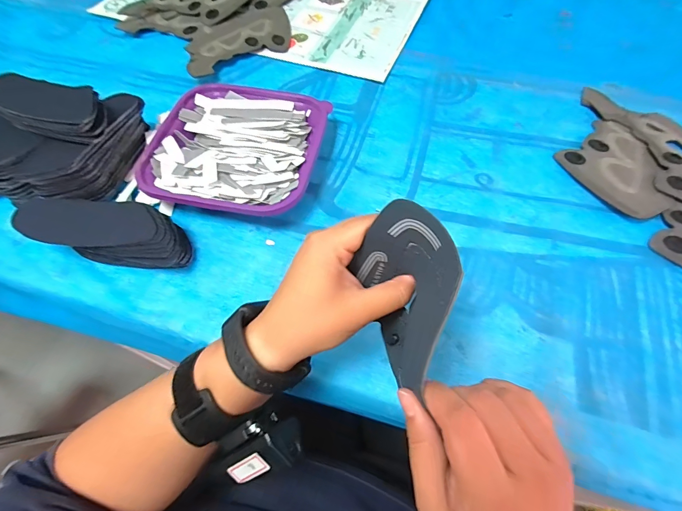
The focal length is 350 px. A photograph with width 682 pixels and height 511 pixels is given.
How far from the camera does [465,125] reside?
18.69 inches

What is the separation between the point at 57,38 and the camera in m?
0.610

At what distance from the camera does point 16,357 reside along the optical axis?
44.63 inches

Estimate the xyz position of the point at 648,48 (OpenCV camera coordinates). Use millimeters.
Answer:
(499, -337, 576)

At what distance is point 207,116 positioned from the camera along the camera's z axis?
0.440 m

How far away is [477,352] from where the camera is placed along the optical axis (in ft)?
1.042

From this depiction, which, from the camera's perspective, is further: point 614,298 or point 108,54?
point 108,54

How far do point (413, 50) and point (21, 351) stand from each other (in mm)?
1422

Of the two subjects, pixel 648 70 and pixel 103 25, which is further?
pixel 103 25

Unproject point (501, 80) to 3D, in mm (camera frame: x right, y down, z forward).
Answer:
(236, -257, 521)

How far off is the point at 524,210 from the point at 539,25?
0.415 meters

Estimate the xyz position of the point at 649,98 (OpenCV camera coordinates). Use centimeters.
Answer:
(44.7, -22.8, 51.5)

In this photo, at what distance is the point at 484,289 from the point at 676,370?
0.169m

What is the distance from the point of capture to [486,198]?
410 mm

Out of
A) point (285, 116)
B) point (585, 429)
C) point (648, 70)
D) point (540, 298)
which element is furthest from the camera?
point (648, 70)

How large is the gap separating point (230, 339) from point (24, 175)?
1.061ft

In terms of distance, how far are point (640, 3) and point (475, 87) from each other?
42.4 centimetres

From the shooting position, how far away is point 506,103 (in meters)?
0.496

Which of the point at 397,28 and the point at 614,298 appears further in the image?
the point at 397,28

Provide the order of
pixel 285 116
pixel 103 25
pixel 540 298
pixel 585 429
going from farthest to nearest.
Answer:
pixel 103 25
pixel 285 116
pixel 540 298
pixel 585 429

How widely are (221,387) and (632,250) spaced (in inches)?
16.48

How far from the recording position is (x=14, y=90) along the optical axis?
41.0 cm

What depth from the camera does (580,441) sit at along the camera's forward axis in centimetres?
28.3
